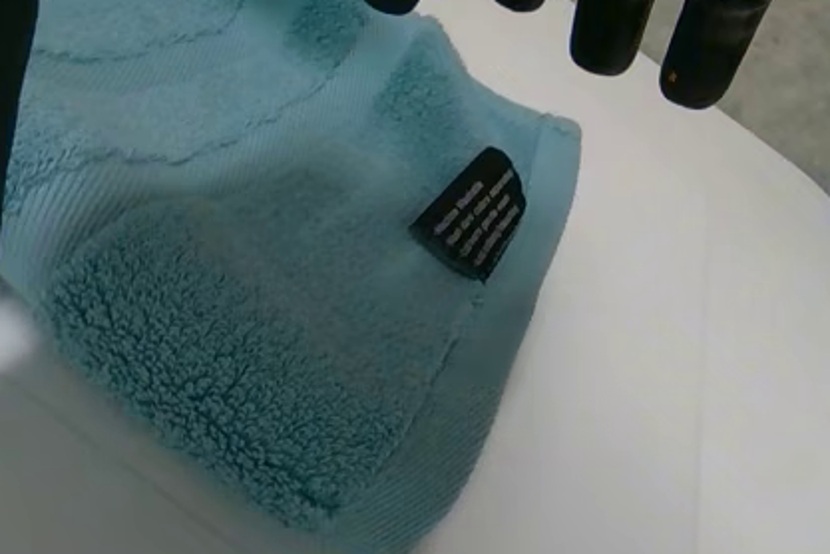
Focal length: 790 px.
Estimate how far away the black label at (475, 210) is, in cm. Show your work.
True size ~ 2.5 cm
Edge pixels: (448, 185), (509, 242)
Size in pixels = sqrt((509 - 448)**2 + (242 - 185)**2) = 83 px
Distance = focal length * true size / size in pixels = 790 * 2.5 / 83 = 23.8 cm
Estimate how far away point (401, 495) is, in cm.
16.1
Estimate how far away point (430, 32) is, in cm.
25.7
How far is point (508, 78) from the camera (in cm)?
40.6
